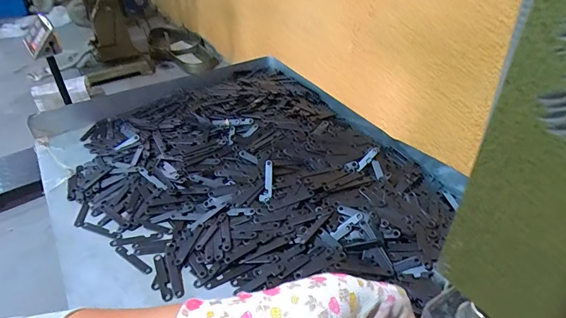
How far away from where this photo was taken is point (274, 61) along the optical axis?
681 millimetres

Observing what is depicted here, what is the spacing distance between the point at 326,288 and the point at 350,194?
0.169m

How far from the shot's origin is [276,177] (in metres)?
0.438

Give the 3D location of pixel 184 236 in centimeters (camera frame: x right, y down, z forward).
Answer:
(-10.2, 8.1, 39.5)

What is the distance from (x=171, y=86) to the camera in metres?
0.634

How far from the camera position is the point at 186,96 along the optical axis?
23.97 inches

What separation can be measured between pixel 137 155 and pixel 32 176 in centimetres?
149.5

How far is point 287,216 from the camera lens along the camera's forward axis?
1.311 feet

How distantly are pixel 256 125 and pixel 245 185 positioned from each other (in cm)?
10.3

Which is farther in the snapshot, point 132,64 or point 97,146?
point 132,64

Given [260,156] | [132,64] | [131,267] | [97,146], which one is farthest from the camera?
[132,64]

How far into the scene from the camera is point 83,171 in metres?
0.489

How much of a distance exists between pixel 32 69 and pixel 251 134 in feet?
8.006

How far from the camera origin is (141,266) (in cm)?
37.3

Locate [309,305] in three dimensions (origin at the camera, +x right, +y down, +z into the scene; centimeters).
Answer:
(1.6, 8.8, 23.0)

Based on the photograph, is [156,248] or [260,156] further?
[260,156]

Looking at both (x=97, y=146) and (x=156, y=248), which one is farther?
(x=97, y=146)

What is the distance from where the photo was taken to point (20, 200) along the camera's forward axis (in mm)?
1579

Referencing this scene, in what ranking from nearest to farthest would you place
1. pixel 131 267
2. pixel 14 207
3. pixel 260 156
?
pixel 131 267 < pixel 260 156 < pixel 14 207

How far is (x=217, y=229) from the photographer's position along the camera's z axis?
394 mm

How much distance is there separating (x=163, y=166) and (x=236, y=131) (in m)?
0.102

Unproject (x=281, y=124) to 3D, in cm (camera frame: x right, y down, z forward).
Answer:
(-0.2, -4.5, 49.8)

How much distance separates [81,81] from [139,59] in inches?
17.37
